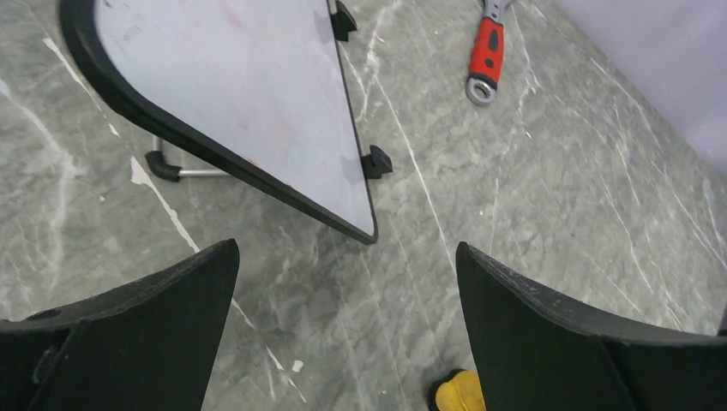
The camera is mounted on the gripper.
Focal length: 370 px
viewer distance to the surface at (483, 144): 37 cm
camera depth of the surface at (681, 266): 40 cm
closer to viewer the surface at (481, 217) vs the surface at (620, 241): the surface at (481, 217)
